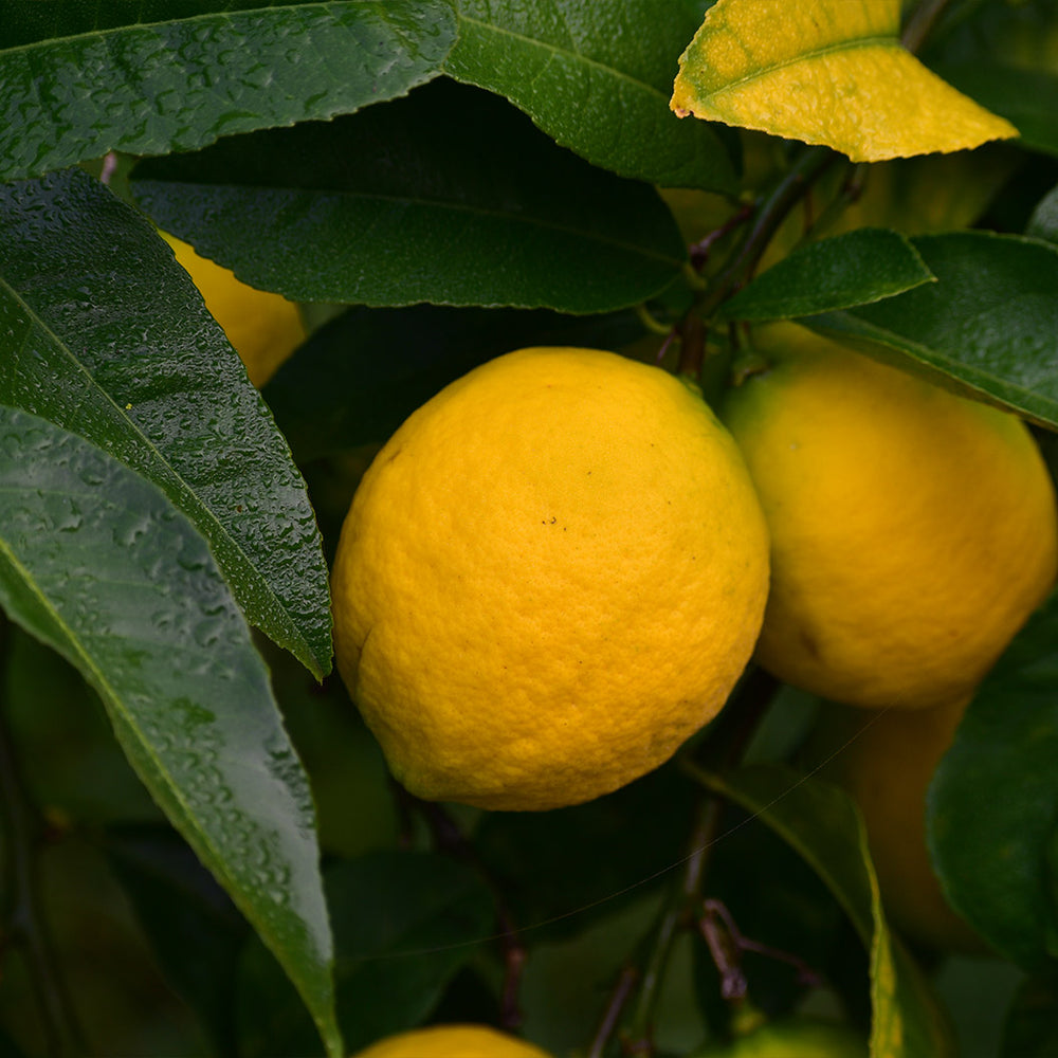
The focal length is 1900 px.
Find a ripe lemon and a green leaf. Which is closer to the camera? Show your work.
Ripe lemon: pixel (548, 580), depth ~ 29.5 cm
Green leaf: pixel (417, 211), depth ~ 33.1 cm
Comparison: 29.5 < 33.1
Answer: ripe lemon
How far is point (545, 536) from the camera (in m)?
0.296
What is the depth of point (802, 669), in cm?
35.0
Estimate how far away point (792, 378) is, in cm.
34.4
